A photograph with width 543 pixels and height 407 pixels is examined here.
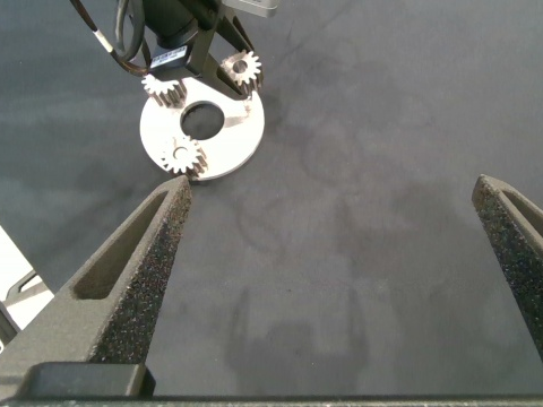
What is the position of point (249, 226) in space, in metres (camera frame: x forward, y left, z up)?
(0.384, 0.022, -0.024)

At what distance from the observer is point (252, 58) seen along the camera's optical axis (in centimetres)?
36.0

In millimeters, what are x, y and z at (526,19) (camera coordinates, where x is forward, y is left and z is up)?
(433, -318, 230)

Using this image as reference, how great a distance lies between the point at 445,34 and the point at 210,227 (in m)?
0.364

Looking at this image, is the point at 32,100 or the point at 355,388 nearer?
the point at 355,388

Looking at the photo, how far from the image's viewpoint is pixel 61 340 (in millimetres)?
70

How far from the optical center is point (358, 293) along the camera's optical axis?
35.6cm

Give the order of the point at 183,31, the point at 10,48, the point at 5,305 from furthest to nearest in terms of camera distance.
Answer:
the point at 10,48, the point at 5,305, the point at 183,31

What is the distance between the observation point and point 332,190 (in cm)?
38.9

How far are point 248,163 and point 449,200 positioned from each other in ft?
0.718

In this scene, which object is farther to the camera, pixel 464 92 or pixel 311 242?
pixel 464 92

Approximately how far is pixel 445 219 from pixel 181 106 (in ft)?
1.025

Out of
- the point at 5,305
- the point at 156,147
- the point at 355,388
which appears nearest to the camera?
the point at 355,388

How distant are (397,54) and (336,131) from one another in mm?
128

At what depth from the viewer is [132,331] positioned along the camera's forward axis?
0.273ft

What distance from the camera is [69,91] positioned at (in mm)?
450

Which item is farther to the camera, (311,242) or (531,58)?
(531,58)

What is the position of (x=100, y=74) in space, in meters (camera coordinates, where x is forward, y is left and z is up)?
(0.454, 0.204, 0.155)

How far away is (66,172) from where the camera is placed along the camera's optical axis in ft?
1.375

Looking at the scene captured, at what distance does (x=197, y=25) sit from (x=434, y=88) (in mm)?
278

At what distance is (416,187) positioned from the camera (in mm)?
382

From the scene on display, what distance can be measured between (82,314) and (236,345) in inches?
11.76

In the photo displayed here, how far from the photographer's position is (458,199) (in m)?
0.375
